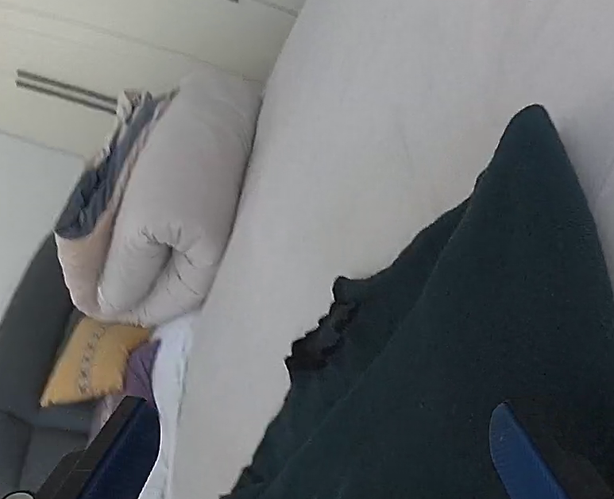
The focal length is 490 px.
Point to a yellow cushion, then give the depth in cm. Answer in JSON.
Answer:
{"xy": [92, 364], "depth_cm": 150.2}

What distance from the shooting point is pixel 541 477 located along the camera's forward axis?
3.24 inches

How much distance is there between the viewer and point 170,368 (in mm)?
1360

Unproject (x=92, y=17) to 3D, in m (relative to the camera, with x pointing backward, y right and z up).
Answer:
(-2.217, -1.136, 1.236)

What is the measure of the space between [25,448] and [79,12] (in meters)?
2.113

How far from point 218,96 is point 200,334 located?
698mm

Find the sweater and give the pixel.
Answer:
(465, 396)

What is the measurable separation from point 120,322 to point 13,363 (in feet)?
1.850

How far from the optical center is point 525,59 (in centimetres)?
29.2

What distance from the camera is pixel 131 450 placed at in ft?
0.304

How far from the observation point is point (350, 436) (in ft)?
1.039

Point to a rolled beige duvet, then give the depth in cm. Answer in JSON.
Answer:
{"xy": [171, 205], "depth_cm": 118.0}

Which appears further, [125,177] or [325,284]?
[125,177]

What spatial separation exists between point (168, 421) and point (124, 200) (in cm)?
60.9

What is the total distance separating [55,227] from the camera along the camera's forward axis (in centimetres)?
126.0

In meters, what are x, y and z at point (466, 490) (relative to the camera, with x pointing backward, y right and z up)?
(-0.200, 0.074, -0.111)

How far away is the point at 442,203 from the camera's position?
13.70 inches

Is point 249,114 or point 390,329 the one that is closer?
point 390,329

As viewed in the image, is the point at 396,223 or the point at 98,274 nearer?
the point at 396,223

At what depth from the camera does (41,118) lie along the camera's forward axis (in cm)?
266.3
